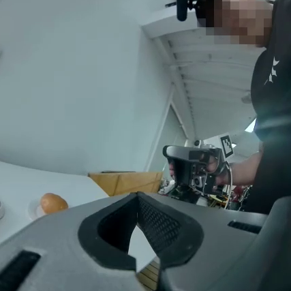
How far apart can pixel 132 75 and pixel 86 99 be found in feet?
1.968

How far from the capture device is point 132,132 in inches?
48.22

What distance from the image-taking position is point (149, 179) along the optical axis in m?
1.865

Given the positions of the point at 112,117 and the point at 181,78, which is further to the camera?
the point at 181,78

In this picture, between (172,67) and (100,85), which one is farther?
(172,67)

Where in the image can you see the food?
(54, 203)

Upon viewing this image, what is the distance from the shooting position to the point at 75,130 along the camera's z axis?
65.1cm

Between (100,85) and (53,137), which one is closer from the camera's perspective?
(53,137)

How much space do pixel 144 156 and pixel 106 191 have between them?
0.830 meters

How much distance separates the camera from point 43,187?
1.025ft

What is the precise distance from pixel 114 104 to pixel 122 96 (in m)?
0.122

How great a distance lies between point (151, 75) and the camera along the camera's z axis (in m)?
1.200

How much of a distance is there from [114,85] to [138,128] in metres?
0.615

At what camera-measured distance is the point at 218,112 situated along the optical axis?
2.313 meters

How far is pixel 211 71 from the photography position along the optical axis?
133.0cm

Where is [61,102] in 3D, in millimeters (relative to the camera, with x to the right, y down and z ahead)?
(-542, -286, 502)

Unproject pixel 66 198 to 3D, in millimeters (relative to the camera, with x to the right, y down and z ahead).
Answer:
(-323, 232, 334)

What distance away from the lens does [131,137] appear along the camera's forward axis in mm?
1227
